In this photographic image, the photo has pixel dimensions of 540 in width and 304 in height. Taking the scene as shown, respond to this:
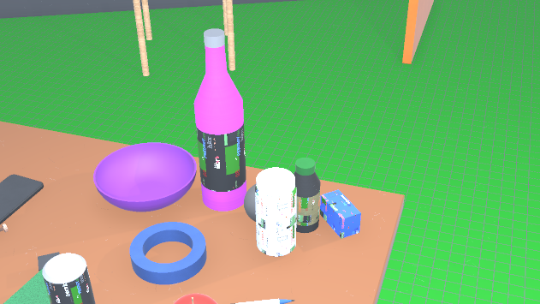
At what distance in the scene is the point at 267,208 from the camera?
959mm

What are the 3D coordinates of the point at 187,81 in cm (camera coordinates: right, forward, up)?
(-35.3, 287.3, 30.2)

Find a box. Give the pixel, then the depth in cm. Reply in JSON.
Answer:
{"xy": [340, 213], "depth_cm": 103.5}

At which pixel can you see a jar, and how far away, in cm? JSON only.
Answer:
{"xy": [275, 211], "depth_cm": 95.9}

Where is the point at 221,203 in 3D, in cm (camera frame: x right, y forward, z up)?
(-8.0, 109.9, -8.5)

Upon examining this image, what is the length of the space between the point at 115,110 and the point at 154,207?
5.549 feet

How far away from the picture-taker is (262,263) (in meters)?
1.00

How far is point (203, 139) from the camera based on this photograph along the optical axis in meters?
1.04

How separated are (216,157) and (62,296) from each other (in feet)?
1.12

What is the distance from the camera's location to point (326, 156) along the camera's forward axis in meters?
2.38

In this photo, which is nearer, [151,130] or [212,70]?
[212,70]

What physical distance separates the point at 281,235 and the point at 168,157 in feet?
1.01

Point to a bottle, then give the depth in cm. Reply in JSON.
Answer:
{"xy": [220, 130], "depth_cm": 102.1}

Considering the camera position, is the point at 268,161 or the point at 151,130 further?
the point at 151,130

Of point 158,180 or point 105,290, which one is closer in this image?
point 105,290

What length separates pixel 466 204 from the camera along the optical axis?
2147mm

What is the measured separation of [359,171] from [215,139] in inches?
52.54

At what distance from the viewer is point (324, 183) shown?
1169mm

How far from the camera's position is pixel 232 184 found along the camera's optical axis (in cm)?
108.3

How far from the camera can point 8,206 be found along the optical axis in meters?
1.11
